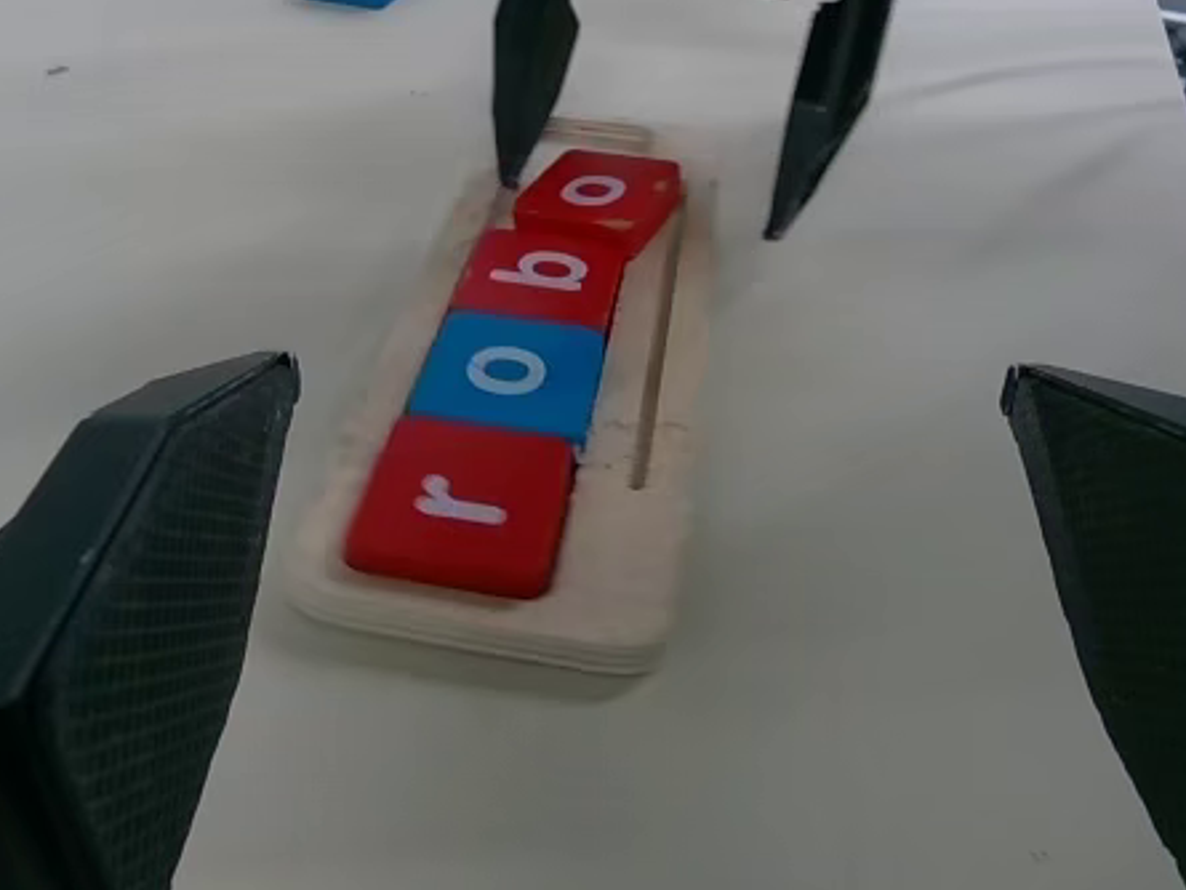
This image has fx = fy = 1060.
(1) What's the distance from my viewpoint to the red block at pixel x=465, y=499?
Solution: 17.7 cm or so.
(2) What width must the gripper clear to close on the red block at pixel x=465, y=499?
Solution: The red block at pixel x=465, y=499: about 3.4 cm.
